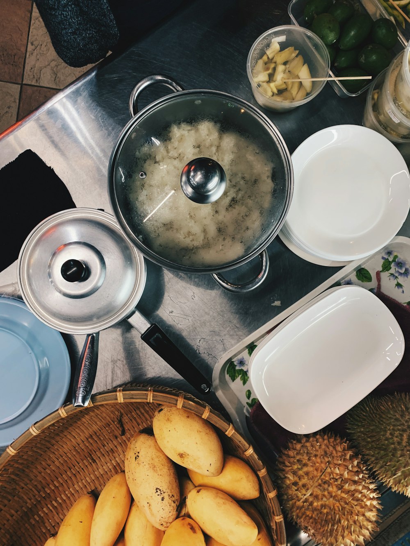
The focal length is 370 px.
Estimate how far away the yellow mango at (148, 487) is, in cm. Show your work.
Edges: (134, 436), (171, 523)
Real size ≈ 19.5 cm
Size in the image = √((171 - 134)² + (523 - 436)²) = 95 px
Depth = focal length · real size / size in the image = 370 · 19.5 / 95 = 75.9 cm
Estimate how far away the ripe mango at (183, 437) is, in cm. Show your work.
Edges: (152, 421), (223, 457)
Real size ≈ 16.4 cm
Size in the image = √((223 - 152)² + (457 - 421)²) = 80 px
Depth = focal length · real size / size in the image = 370 · 16.4 / 80 = 75.8 cm
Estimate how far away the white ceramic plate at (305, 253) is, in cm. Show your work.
Edges: (278, 233), (345, 265)
Real size ≈ 18.3 cm
Size in the image = √((345 - 278)² + (265 - 233)²) = 74 px
Depth = focal length · real size / size in the image = 370 · 18.3 / 74 = 91.5 cm
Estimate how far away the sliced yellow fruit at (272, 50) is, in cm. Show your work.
Edges: (278, 43), (267, 55)
Real size ≈ 3.8 cm
Size in the image = √((278 - 267)² + (55 - 43)²) = 16 px
Depth = focal length · real size / size in the image = 370 · 3.8 / 16 = 87.9 cm
